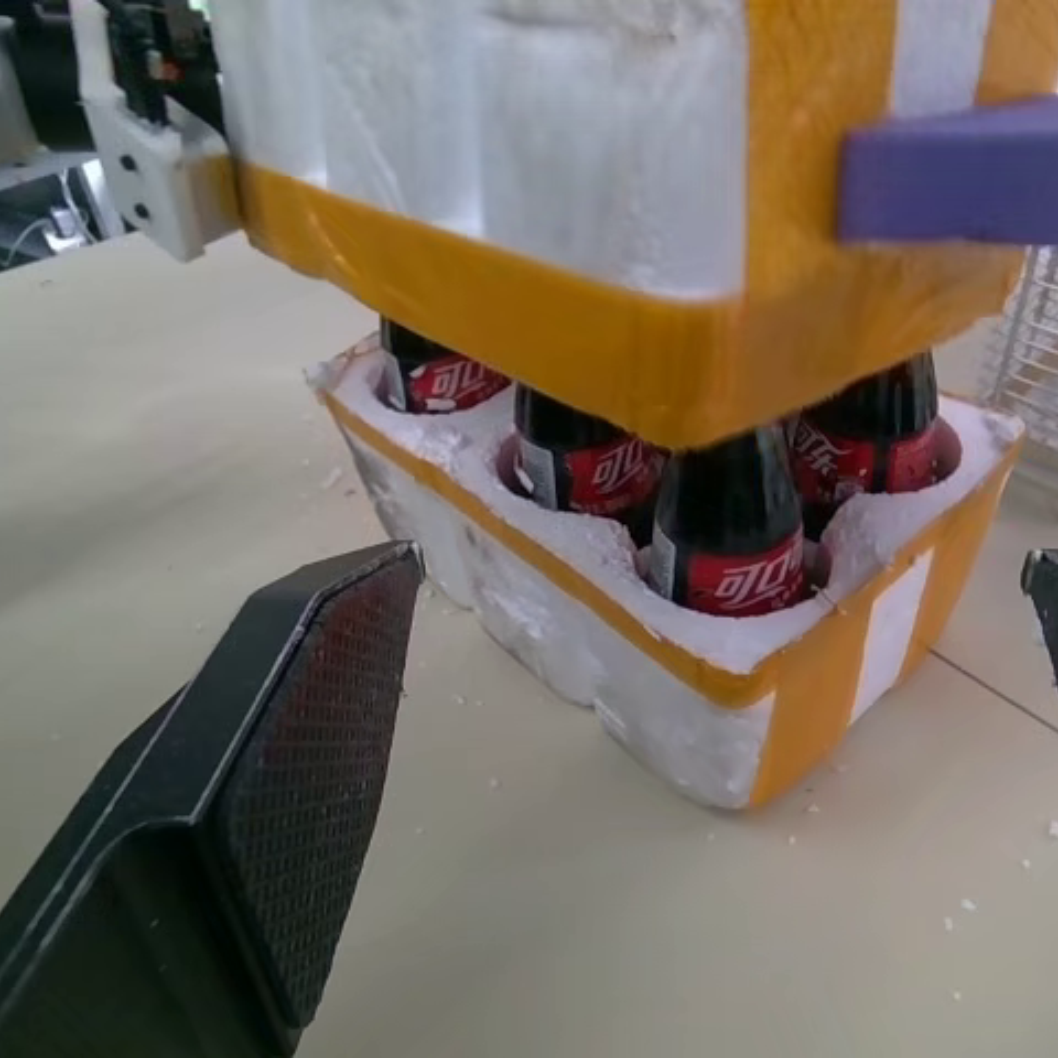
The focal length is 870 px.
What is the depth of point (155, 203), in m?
0.273
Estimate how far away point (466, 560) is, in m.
0.351
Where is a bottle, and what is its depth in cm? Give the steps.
Location: (728, 530)
Opposite edges: (655, 526), (800, 519)
Size in the image = √((800 - 655)² + (526 - 519)²) = 145 px
Real size ≈ 4.2 cm
Distance = focal length × real size / size in the image = 870 × 4.2 / 145 = 25.2 cm
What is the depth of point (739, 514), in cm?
24.4
